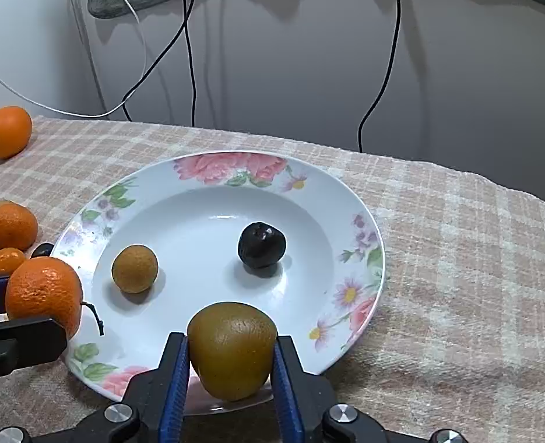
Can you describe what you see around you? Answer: A white plate with a floral rim sits on a beige checked tablecloth, with a few round objects on or above it. My gripper is reaching over the plate, and some orange round items are at the left. Behind the table is a plain grey surface with a few thin cables in front of it.
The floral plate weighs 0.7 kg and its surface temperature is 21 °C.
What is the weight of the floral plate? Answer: The floral plate weighs 0.7 kg.
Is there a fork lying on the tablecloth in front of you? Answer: No, there's no fork.
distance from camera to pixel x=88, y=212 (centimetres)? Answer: 20.6
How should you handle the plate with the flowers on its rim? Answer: Grip it gently by the rim and keep it level so the round items on it don't roll off.
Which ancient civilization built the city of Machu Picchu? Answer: Machu Picchu was built by the Inca civilization in the 15th century.
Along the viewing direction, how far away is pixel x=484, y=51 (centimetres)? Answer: 32.7
